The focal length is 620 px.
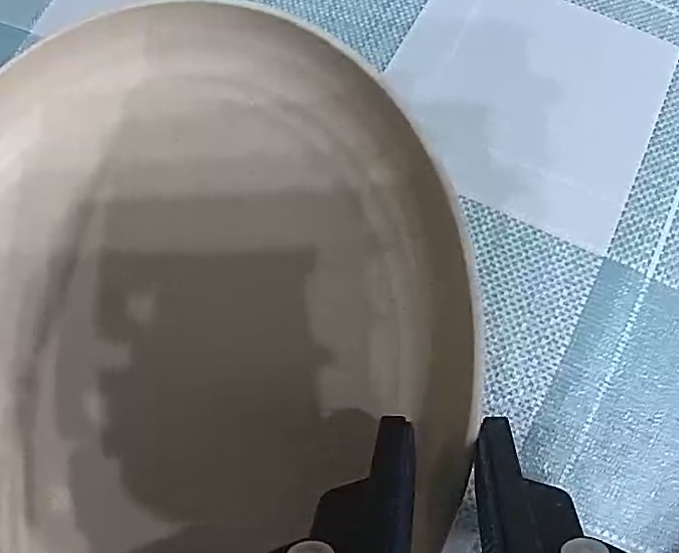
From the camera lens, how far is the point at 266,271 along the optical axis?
167mm

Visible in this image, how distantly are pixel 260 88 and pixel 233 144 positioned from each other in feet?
0.059

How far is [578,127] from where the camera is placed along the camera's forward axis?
0.550 feet

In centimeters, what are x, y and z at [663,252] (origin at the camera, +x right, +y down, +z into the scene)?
(8.9, -0.7, 15.3)

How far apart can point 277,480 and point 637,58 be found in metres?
0.164

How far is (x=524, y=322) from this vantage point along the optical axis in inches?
6.21

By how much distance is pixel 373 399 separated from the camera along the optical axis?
151 mm

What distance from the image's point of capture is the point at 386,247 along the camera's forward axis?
15.8cm

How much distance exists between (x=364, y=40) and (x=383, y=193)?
6.3cm

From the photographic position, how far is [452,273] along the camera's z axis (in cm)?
14.2

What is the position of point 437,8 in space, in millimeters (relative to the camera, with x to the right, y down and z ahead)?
(30, -88, 188)

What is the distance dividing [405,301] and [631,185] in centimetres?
7.4

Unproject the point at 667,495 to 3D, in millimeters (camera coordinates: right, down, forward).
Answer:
(84, 58, 137)

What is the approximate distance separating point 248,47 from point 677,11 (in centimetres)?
14.0

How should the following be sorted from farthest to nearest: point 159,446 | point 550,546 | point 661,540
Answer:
1. point 159,446
2. point 661,540
3. point 550,546

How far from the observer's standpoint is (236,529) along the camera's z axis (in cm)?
15.3

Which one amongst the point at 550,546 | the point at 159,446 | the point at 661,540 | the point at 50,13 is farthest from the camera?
the point at 50,13

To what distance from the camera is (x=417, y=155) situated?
147mm

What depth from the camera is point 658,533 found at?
135mm

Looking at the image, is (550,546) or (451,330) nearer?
(550,546)

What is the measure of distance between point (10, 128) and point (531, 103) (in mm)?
171

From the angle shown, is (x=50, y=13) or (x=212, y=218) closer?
(x=212, y=218)

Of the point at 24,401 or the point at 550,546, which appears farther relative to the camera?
the point at 24,401
